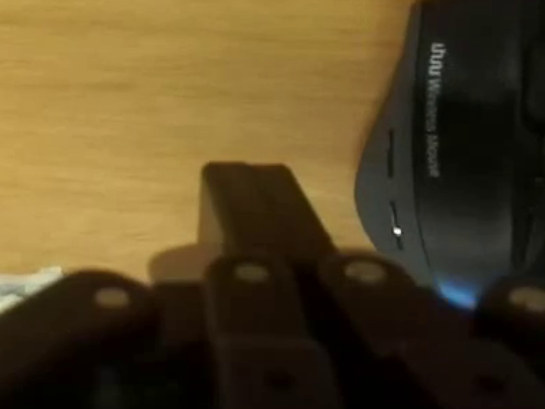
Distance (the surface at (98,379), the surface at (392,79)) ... 16.2 centimetres.
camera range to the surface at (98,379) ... 11.4 centimetres.
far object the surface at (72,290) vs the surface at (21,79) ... The surface at (21,79).
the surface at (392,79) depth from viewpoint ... 26.0 centimetres.
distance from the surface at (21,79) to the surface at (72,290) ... 15.2 centimetres.
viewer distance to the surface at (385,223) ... 25.2 centimetres.
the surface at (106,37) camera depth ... 25.1 centimetres.
